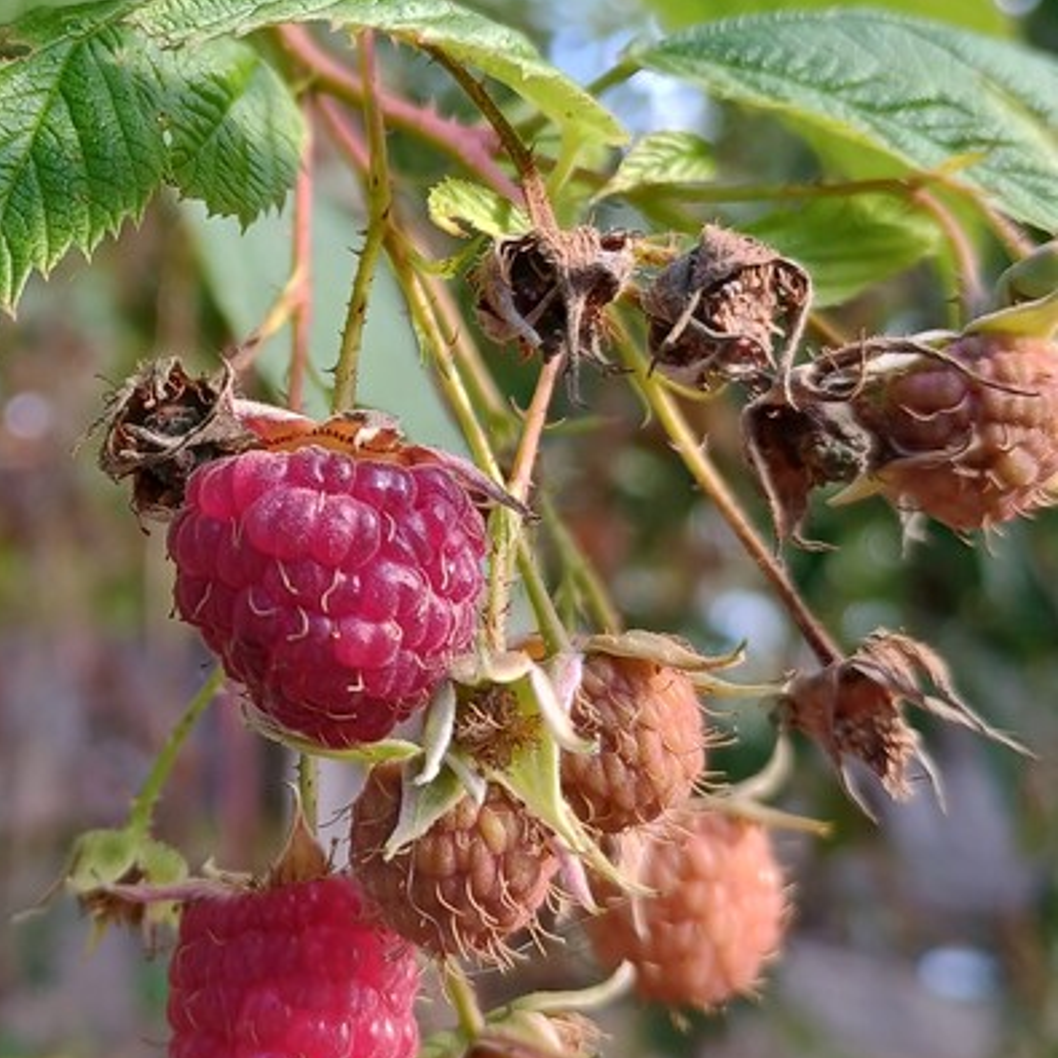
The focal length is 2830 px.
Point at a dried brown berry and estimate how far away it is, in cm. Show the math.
Location: (877, 713)
Edges: (780, 713), (1016, 745)
Size in pixels = sqrt((1016 - 780)**2 + (745 - 713)**2) = 238 px
True size ~ 1.5 cm
Depth = focal length * true size / size in pixels = 2830 * 1.5 / 238 = 17.8 cm
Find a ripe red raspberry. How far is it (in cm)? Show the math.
Location: (330, 582)
Edges: (183, 507), (462, 652)
Size in pixels = sqrt((462 - 183)**2 + (652 - 507)**2) = 314 px
True size ~ 1.9 cm
Depth = focal length * true size / size in pixels = 2830 * 1.9 / 314 = 17.1 cm
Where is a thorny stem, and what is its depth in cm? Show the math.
Location: (478, 445)
Edges: (392, 231), (553, 649)
Size in pixels = sqrt((553 - 392)**2 + (649 - 231)**2) = 448 px
True size ~ 2.8 cm
Depth = focal length * true size / size in pixels = 2830 * 2.8 / 448 = 17.7 cm
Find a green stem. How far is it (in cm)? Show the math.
Location: (373, 229)
Edges: (349, 408), (370, 33)
Size in pixels = sqrt((370 - 349)**2 + (408 - 33)**2) = 376 px
True size ~ 2.4 cm
Depth = focal length * true size / size in pixels = 2830 * 2.4 / 376 = 18.1 cm
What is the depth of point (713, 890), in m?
0.20
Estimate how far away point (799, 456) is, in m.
0.18
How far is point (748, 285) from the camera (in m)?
0.17
